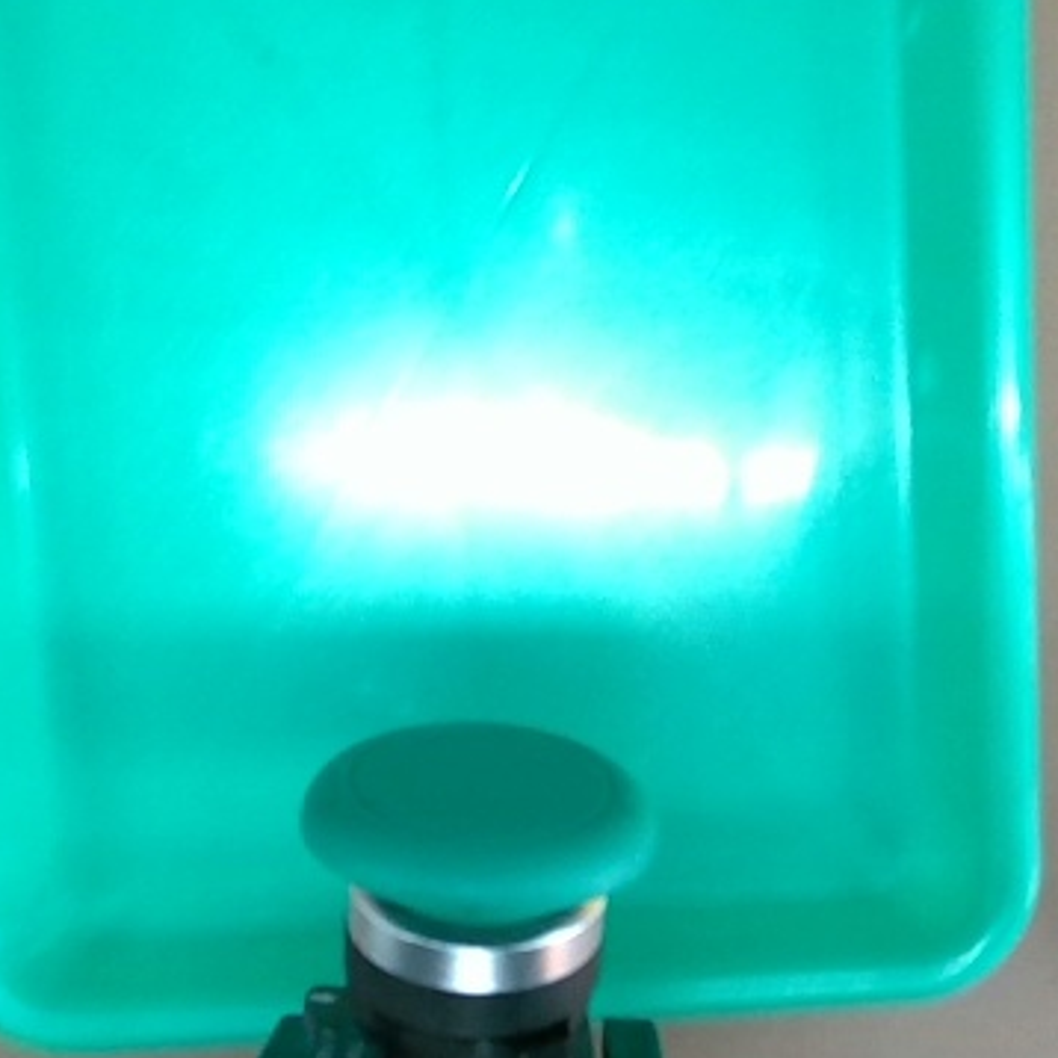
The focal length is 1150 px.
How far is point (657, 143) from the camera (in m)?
0.27
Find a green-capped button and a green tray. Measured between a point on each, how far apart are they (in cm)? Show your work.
Green-capped button: at (465, 823), depth ~ 12.9 cm
Green tray: at (385, 344), depth ~ 26.9 cm
Gap across the image ~ 9.9 cm
Depth gap = 26.9 - 12.9 = 14.0 cm
Straight-line distance = sqrt(gap across the image**2 + depth gap**2) = sqrt(9.9**2 + 14.0**2) = 17.1 cm
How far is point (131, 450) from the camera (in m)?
0.27
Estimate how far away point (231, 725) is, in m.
0.28
